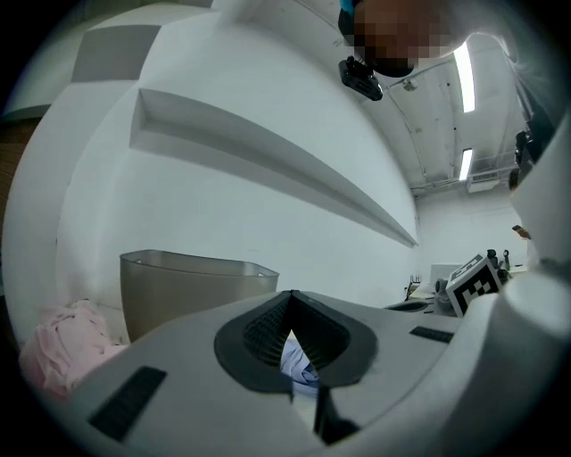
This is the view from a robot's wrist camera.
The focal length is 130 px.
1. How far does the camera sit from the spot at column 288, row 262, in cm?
61.1 centimetres.
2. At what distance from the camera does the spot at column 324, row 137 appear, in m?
0.614 metres.
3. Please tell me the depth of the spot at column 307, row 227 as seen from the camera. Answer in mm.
699 millimetres.
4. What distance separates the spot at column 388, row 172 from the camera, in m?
1.362 metres.
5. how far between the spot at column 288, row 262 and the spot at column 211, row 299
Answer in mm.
418 millimetres.
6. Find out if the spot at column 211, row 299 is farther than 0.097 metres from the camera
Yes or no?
Yes.
